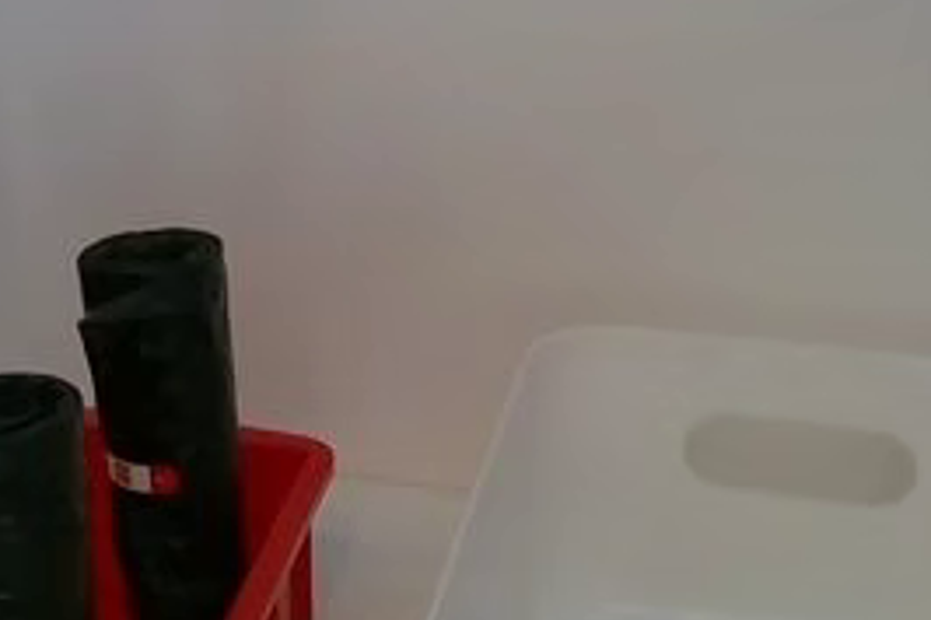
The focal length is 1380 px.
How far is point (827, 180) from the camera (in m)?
0.52
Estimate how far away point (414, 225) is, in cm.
57.8
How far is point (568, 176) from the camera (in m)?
0.55
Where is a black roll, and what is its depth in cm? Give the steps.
Location: (155, 288)
Edges: (109, 460), (235, 450)
Apparent size = sqrt((235 - 109)^2 + (460 - 450)^2) = 126 px
Actual size: about 4.1 cm
Distance from the camera = focal length * actual size / apparent size = 1380 * 4.1 / 126 = 44.9 cm
